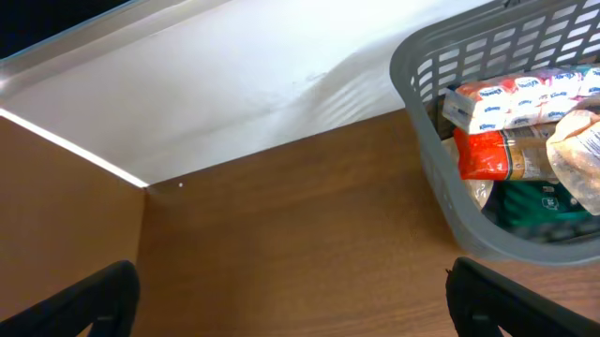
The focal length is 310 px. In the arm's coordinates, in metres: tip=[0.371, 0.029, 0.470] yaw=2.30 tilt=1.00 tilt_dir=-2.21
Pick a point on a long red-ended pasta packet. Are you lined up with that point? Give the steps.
Long red-ended pasta packet: at (502, 154)
Where the gripper would land, going straight down: (388, 326)
Gap right in the picture ≈ 0.191 m
Gap up in the picture ≈ 0.205 m
Picture right, in the arm's axes = (cos(yaw), sin(yaw)) = (cos(2.30), sin(2.30)) = (-0.666, 0.746)
Picture up, in the arm's axes = (-sin(yaw), cos(yaw)) = (-0.746, -0.666)
Move = gap right × picture right + gap up × picture up = 0.191 × (-0.666, 0.746) + 0.205 × (-0.746, -0.666) = (-0.280, 0.006) m
Target = tip + move = (0.371, 0.029) + (-0.280, 0.006) = (0.091, 0.035) m
Distance to move = √((-0.280)² + 0.006²) = 0.280 m
Lined up (within 0.02 m)? 0.280 ≥ 0.02, so no
